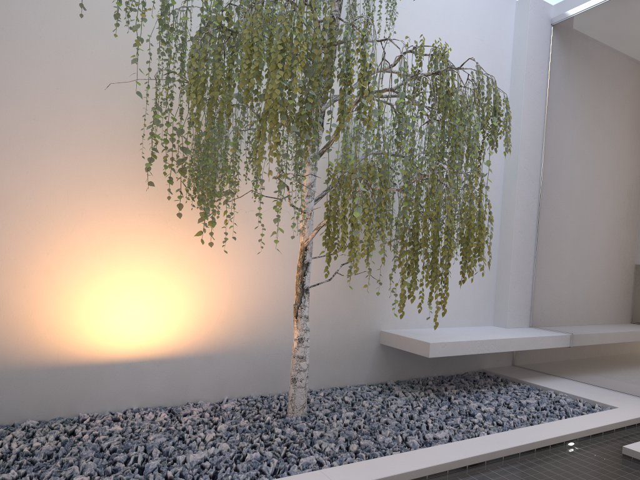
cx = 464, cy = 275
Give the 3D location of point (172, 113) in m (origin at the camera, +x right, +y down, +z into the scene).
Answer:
(-1.78, -0.97, 3.14)

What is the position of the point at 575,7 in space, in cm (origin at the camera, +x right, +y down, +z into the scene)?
(89, -234, 459)

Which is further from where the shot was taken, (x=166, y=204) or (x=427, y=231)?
(x=166, y=204)

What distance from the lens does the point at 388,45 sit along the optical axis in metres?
4.00

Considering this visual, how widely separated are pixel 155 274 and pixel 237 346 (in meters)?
0.67

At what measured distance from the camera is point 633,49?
4.11 metres

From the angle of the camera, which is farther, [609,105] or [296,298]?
[609,105]

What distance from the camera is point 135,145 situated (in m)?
3.03

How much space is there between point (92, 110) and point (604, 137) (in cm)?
348

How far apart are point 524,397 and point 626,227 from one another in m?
1.52

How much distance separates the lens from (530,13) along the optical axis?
15.2 feet

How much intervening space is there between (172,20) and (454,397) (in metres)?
3.01

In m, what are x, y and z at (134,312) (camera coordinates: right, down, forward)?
(-1.95, 0.22, 3.07)

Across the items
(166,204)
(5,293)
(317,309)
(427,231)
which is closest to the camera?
(427,231)

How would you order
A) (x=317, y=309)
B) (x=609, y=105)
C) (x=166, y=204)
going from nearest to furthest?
(x=166, y=204) → (x=317, y=309) → (x=609, y=105)

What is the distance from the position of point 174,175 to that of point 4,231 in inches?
33.7

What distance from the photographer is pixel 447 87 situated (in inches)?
109

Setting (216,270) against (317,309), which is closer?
(216,270)

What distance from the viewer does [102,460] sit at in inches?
91.3

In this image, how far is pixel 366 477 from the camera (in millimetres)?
2217

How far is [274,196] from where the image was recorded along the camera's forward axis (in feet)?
11.6

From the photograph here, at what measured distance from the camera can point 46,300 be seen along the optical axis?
9.26ft

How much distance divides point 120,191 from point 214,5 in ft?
4.50
